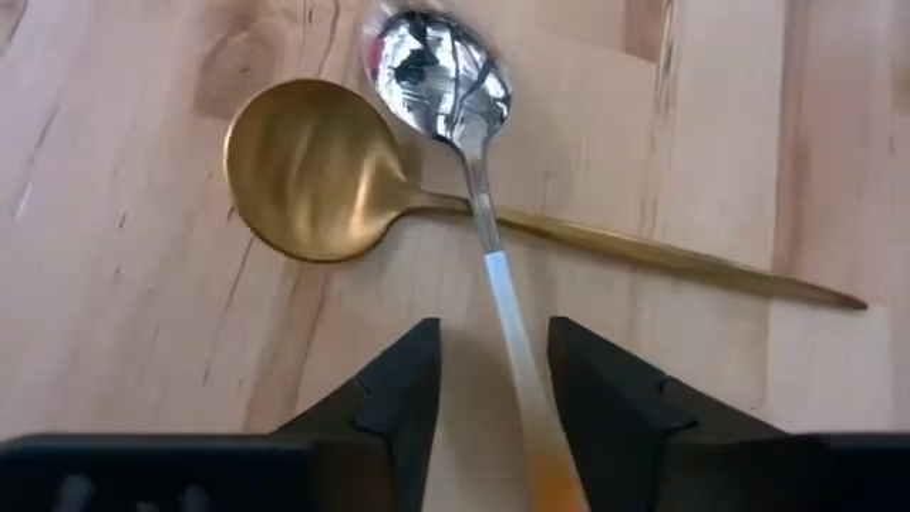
fingertips to the all-gold spoon seen at (310, 171): 57 mm
